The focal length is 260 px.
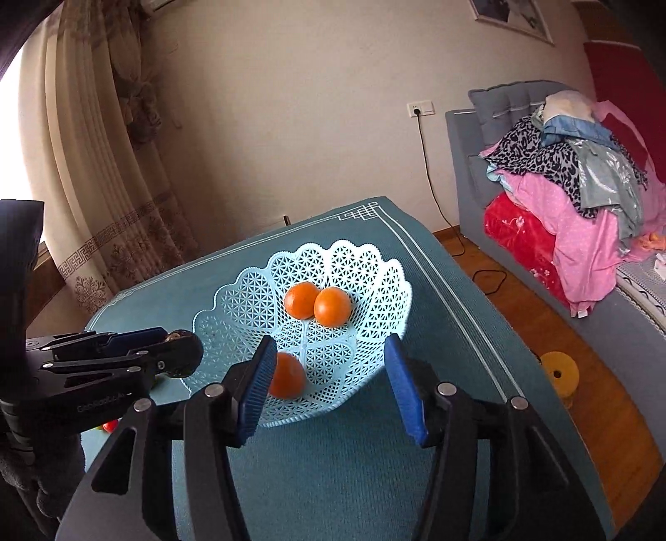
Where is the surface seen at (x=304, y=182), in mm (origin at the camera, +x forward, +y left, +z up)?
(1398, 146, 529)

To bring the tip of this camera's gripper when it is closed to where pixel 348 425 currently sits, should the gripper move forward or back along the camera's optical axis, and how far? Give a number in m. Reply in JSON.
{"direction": "forward", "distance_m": 0.042}

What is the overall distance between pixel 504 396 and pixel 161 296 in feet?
1.87

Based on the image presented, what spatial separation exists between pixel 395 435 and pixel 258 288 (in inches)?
8.69

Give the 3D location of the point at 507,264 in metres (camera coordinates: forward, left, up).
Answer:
(1.196, -0.998, 0.061)

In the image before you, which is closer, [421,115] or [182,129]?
[182,129]

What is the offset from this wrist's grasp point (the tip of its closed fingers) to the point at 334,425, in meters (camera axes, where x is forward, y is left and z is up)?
(0.044, -0.002, -0.079)

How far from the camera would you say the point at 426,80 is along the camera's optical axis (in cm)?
113.9

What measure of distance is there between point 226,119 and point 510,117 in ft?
5.47

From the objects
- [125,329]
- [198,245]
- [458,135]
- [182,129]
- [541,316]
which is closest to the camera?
[125,329]

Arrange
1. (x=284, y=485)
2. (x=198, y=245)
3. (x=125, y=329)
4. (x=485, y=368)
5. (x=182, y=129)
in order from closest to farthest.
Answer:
(x=284, y=485) < (x=485, y=368) < (x=125, y=329) < (x=182, y=129) < (x=198, y=245)

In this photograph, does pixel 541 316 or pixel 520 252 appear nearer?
pixel 541 316

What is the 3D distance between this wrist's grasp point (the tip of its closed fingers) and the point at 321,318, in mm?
116

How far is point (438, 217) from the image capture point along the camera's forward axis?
160.6cm

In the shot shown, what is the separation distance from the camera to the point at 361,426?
6.59 inches

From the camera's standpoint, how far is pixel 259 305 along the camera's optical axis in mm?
293

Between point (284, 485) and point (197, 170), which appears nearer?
point (284, 485)

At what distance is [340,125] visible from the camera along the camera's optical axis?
49.66 inches

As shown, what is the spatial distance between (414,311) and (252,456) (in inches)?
8.05

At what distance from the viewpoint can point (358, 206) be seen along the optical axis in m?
0.52

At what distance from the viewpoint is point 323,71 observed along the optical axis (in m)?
1.08

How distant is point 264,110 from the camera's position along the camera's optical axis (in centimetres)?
115.8

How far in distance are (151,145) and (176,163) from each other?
0.666ft

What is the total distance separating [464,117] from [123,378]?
1731 mm

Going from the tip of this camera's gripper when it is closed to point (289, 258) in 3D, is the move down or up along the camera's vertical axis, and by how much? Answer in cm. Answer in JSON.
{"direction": "up", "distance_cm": 5.6}

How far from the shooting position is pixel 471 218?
1447 mm

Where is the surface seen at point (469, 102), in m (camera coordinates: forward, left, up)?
(1.218, -0.913, 1.132)
